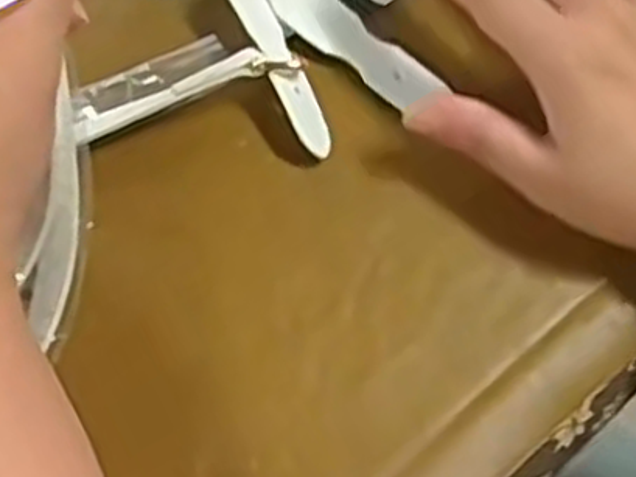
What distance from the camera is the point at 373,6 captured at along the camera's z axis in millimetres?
431

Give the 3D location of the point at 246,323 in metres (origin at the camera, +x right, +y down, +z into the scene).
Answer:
(-0.025, 0.029, 0.374)

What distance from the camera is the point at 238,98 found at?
0.411 metres

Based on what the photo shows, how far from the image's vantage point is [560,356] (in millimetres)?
384

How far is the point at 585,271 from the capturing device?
15.56 inches

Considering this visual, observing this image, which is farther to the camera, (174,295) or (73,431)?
(174,295)

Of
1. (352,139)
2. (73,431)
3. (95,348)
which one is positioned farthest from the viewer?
(352,139)

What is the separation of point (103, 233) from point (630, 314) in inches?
7.60

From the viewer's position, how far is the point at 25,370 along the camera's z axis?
30.0 centimetres

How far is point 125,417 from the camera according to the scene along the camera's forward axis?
360 mm

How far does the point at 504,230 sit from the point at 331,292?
0.070m

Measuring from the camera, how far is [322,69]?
0.414 m

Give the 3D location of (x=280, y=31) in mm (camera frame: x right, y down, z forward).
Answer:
(-15, -81, 416)

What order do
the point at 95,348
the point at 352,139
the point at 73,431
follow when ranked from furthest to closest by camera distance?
the point at 352,139
the point at 95,348
the point at 73,431

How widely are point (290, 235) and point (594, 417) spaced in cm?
13.0

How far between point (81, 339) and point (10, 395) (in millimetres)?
77

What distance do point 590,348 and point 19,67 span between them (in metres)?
0.221

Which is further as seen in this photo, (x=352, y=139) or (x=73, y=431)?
(x=352, y=139)

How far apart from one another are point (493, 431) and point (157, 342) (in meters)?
0.119

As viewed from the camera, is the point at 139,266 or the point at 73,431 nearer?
the point at 73,431

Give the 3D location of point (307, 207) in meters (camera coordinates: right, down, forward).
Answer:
(-0.004, -0.012, 0.393)

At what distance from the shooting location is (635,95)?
1.173 feet

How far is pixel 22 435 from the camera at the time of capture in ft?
0.949
